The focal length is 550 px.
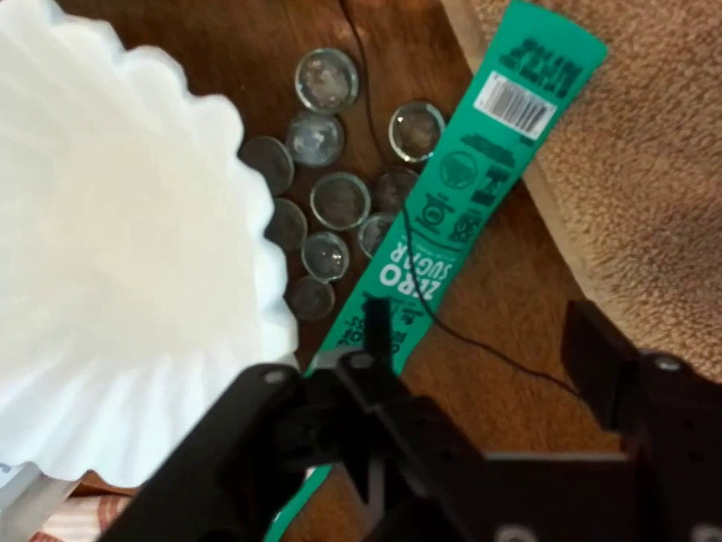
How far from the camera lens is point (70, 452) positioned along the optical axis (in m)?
0.181

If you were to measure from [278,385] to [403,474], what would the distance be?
0.119 feet

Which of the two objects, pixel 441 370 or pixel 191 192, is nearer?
pixel 191 192

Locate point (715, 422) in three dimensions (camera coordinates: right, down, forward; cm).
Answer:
(6.2, 2.6, 9.4)

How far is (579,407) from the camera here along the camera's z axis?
8.38 inches

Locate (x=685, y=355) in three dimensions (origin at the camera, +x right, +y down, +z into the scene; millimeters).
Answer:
(108, 28, 181)

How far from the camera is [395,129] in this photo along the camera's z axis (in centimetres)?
18.4

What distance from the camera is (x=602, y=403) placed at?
0.444ft

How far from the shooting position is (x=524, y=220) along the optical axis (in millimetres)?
193

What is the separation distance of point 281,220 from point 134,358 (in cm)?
7.6

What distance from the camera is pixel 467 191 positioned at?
0.544 ft

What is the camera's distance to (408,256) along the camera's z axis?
0.176 meters

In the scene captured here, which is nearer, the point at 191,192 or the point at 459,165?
the point at 459,165

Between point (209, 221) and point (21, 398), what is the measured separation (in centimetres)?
8.6

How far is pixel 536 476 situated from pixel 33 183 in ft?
0.622

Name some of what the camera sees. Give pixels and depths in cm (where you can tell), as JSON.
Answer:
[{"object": "thin dark cord", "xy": [484, 348]}, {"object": "long green packet", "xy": [464, 177], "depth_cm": 16.4}, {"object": "white fluted paper filter", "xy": [77, 204], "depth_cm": 20.5}]

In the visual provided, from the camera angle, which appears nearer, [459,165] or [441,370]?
[459,165]

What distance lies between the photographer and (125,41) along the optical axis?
0.194 m
